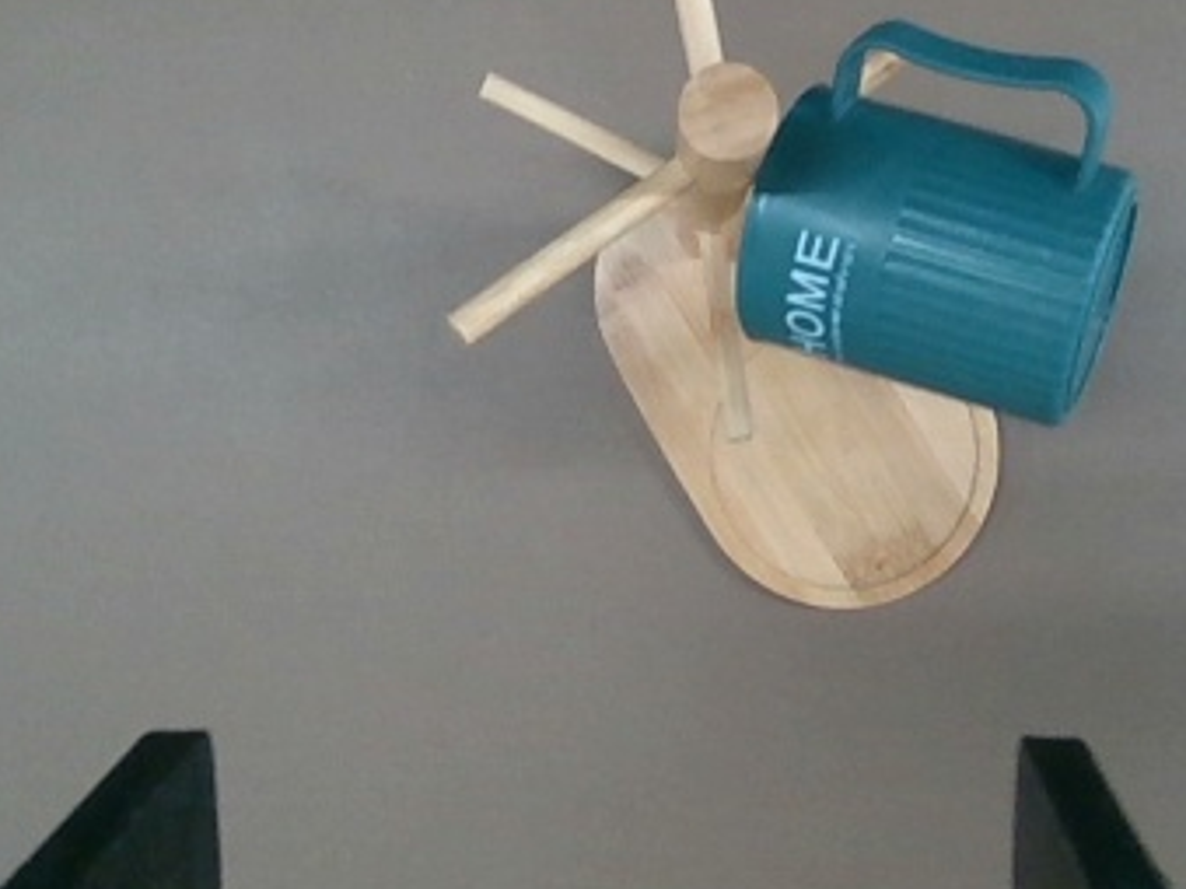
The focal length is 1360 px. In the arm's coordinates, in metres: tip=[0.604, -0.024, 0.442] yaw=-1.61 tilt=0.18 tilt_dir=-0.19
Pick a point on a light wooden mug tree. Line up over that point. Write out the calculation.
Light wooden mug tree: at (834, 481)
Going straight down, the gripper lands at: (654, 532)
Gap right in the picture ≈ 0.080 m
Gap up in the picture ≈ 0.022 m
Picture right, in the arm's axes = (cos(yaw), sin(yaw)) = (cos(-1.61), sin(-1.61)) = (-0.039, -0.999)
Picture up, in the arm's axes = (-sin(yaw), cos(yaw)) = (0.999, -0.039)
Move = gap right × picture right + gap up × picture up = 0.080 × (-0.039, -0.999) + 0.022 × (0.999, -0.039) = (0.019, -0.081) m
New position = tip + move = (0.604, -0.024) + (0.019, -0.081) = (0.623, -0.105) m
Distance to move = √(0.019² + (-0.081)²) = 0.083 m
Lined up already (within 0.02 m)? 0.083 ≥ 0.02, so no
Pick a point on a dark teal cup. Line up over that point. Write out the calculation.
Dark teal cup: at (925, 253)
Going straight down, the gripper lands at: (654, 532)
Gap right in the picture ≈ 0.076 m
Gap up in the picture ≈ 0.092 m
Picture right, in the arm's axes = (cos(yaw), sin(yaw)) = (cos(-1.61), sin(-1.61)) = (-0.039, -0.999)
Picture up, in the arm's axes = (-sin(yaw), cos(yaw)) = (0.999, -0.039)
Move = gap right × picture right + gap up × picture up = 0.076 × (-0.039, -0.999) + 0.092 × (0.999, -0.039) = (0.089, -0.080) m
New position = tip + move = (0.604, -0.024) + (0.089, -0.080) = (0.693, -0.104) m
Distance to move = √(0.089² + (-0.080)²) = 0.120 m
Lined up already (within 0.02 m)? 0.120 ≥ 0.02, so no
